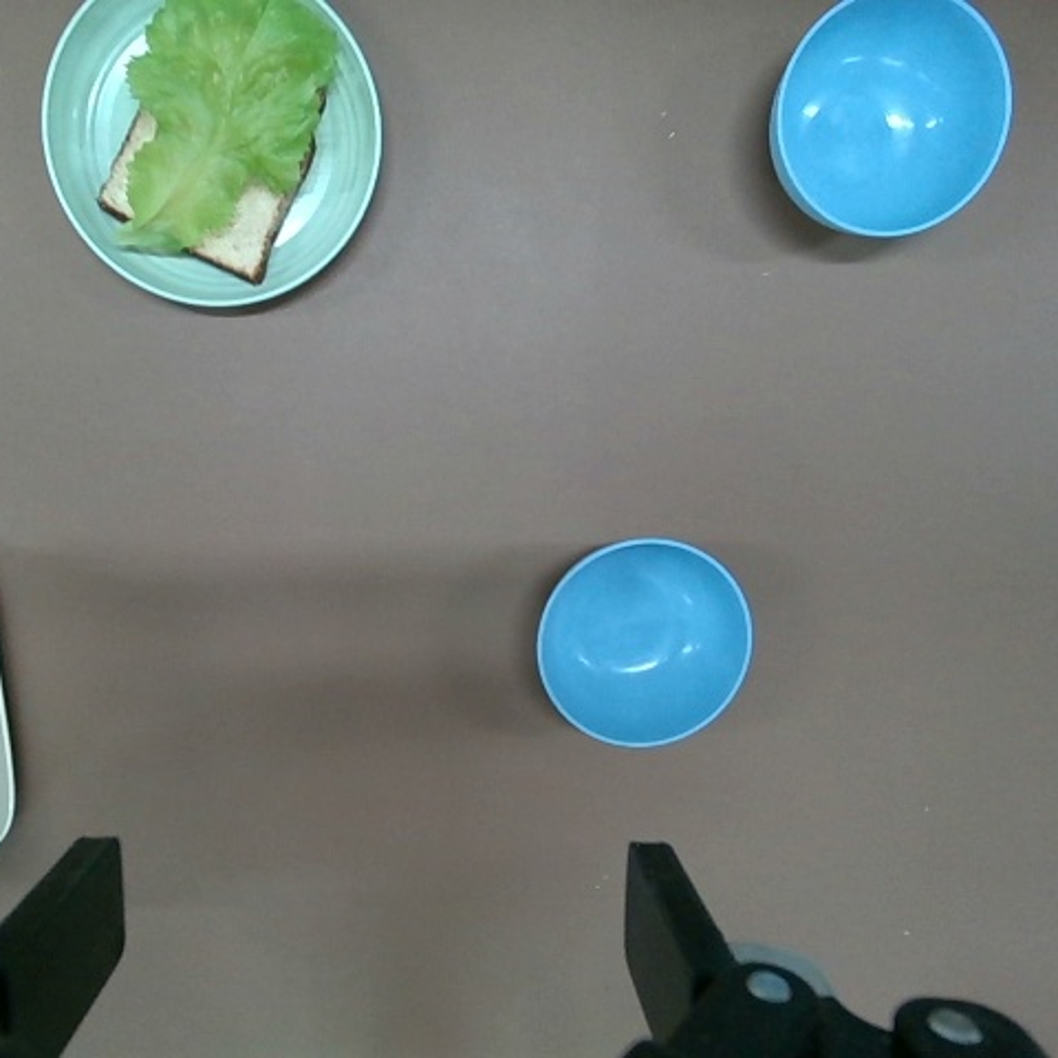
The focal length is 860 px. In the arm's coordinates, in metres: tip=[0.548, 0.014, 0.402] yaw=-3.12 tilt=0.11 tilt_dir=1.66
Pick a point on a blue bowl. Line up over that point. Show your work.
Blue bowl: at (642, 629)
Where the gripper would land: (412, 511)
Error right in the picture ≈ 0.153 m
Error up in the picture ≈ -0.081 m
Picture right, in the arm's axes = (cos(yaw), sin(yaw)) = (cos(-3.12), sin(-3.12)) = (-1.000, -0.022)
Picture up, in the arm's axes = (-sin(yaw), cos(yaw)) = (0.022, -1.000)
Move = error right * picture right + error up * picture up = 0.153 * (-1.000, -0.022) + (-0.081) * (0.022, -1.000) = (-0.155, 0.078) m
Target = tip + move = (0.548, 0.014) + (-0.155, 0.078) = (0.393, 0.092) m
Distance to move = sqrt((-0.155)^2 + 0.078^2) = 0.174 m
Already lined up (within 0.02 m)? 0.174 >= 0.02, so no
